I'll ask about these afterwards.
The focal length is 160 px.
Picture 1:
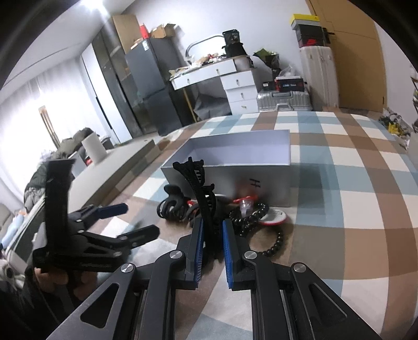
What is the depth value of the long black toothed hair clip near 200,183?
It's 12.5 centimeters away.
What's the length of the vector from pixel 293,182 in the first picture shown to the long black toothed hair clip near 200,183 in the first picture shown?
roughly 15.6 centimeters
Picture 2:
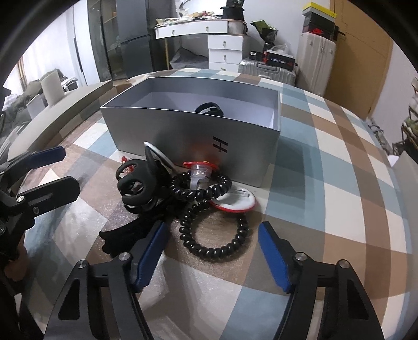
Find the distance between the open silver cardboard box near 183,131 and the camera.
12.4 centimeters, roughly.
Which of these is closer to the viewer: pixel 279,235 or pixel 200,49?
The nearer one is pixel 279,235.
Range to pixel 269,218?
Close to 12.7 centimeters.
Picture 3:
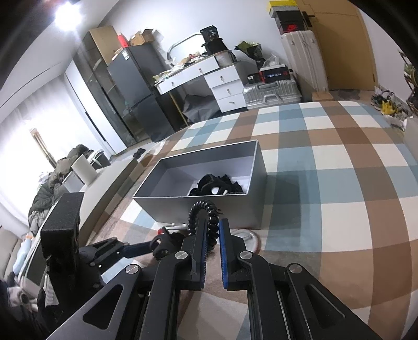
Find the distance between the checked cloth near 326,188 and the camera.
Its depth is about 17.2 centimeters.
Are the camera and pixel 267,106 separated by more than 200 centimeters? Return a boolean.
False
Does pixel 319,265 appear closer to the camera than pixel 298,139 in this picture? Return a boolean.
True
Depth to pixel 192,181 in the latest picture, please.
About 29.7 centimeters.
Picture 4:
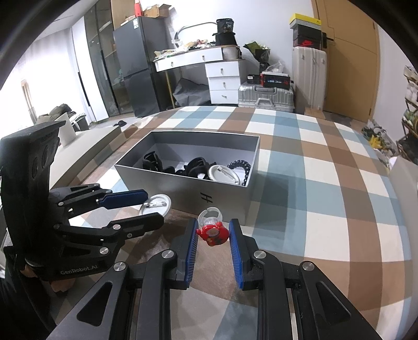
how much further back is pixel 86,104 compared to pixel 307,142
The gap is 182.3 centimeters.
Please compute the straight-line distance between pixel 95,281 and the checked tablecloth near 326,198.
That's roughly 32.5 centimeters.
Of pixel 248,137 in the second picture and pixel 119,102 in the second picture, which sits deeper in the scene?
Pixel 119,102 in the second picture is further away.
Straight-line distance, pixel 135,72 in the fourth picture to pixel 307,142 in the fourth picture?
Approximately 207.3 centimeters.
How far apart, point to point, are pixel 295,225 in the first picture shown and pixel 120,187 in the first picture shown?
38.2 centimeters or so.
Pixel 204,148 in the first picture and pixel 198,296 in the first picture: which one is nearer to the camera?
The nearer one is pixel 198,296 in the first picture.
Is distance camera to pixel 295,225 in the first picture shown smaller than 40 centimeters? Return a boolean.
True
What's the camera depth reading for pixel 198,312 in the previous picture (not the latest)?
It's 12.8 centimeters away.
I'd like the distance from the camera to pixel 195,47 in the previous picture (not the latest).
I'd say 140.9 centimeters.
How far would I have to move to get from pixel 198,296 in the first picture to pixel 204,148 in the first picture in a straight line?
24.0 centimeters or so.
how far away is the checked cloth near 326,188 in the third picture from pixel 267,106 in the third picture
approx 120.6 centimeters
